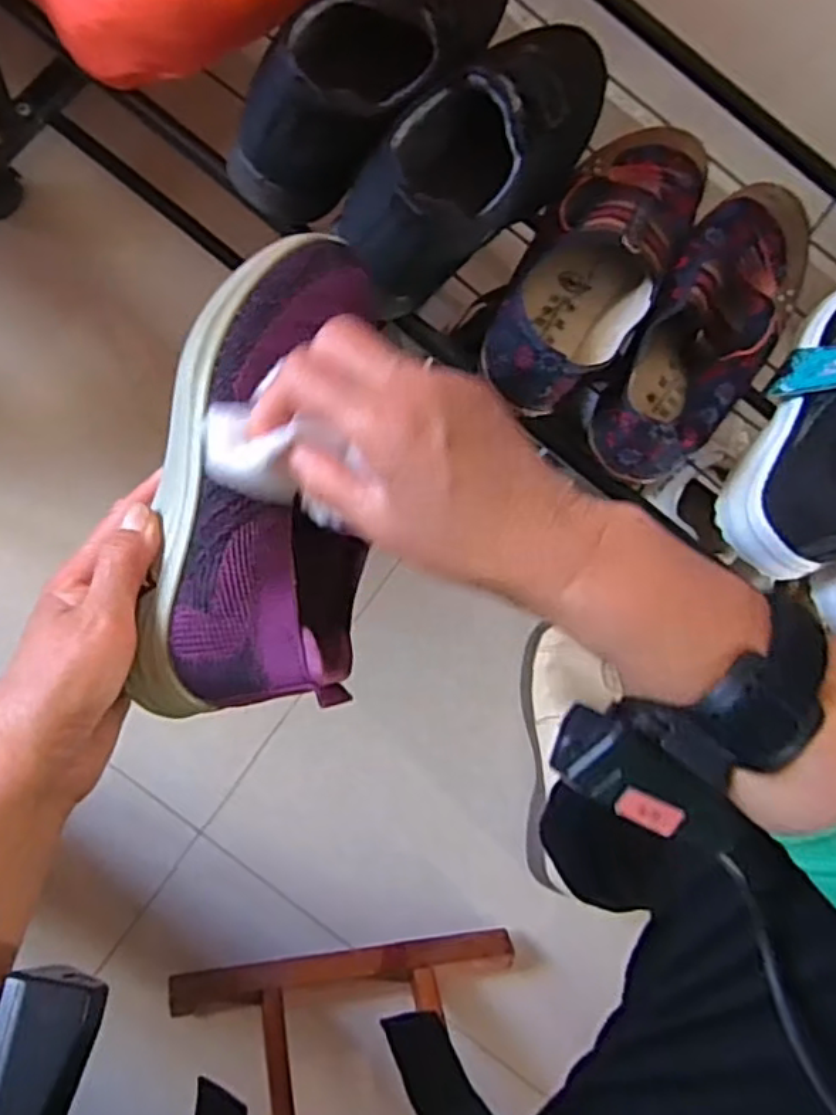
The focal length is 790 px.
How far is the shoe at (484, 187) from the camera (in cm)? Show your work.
Edges: (355, 256), (603, 54)
Actual span parallel to the image plane ≈ 19.5 cm
Span in the image = √((603 - 355)² + (256 - 54)²) = 320 px
Depth = focal length · actual span / span in the image = 790 · 19.5 / 320 = 48.1 cm
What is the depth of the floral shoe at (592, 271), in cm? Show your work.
Edges: (682, 131), (514, 410)
Actual span parallel to the image plane ≈ 20.9 cm
Span in the image = √((682 - 514)² + (410 - 131)²) = 326 px
Depth = focal length · actual span / span in the image = 790 · 20.9 / 326 = 50.6 cm
